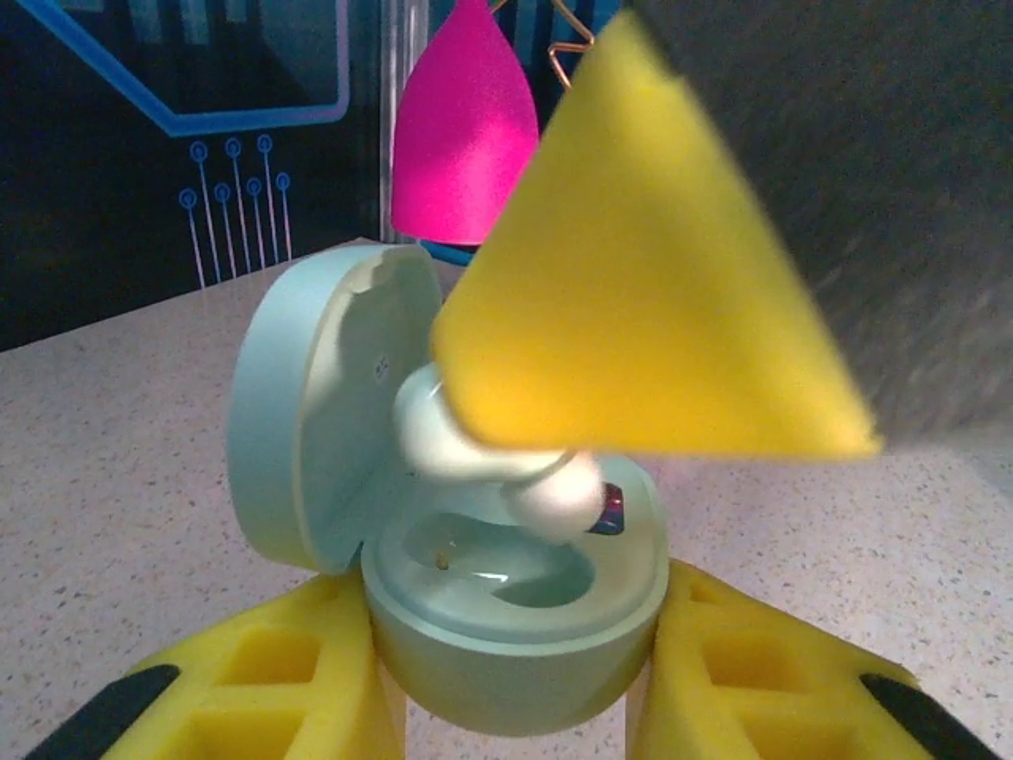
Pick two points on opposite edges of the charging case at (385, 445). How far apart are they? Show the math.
Physical span ≈ 5.9 cm
Endpoints: (255, 313), (625, 689)
Span in pixels = √((625 − 255)² + (689 − 313)²) = 528 px
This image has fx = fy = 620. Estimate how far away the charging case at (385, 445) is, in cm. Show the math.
Distance from the camera = focal length × physical span / span in pixels = 620 × 5.9 / 528 = 6.9 cm
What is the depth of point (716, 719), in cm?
5.3
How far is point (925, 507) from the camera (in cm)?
40.0
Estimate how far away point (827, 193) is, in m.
0.04
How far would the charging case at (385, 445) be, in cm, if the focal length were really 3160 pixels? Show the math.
Distance from the camera = focal length × physical span / span in pixels = 3160 × 5.9 / 528 = 35.3 cm
